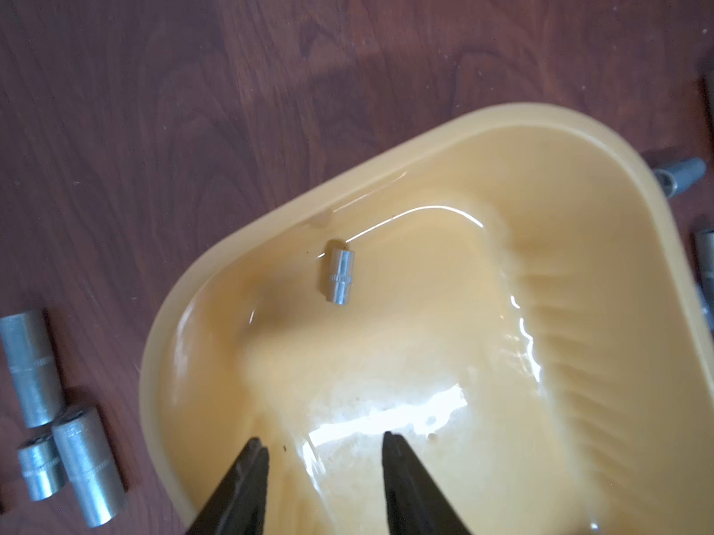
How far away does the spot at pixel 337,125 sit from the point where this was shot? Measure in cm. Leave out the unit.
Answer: 14.7
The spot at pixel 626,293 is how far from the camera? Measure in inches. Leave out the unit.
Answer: 4.8
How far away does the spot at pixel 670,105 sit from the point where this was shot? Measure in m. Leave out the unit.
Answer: 0.171
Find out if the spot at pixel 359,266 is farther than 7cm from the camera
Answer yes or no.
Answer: yes
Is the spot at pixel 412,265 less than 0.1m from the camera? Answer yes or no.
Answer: no
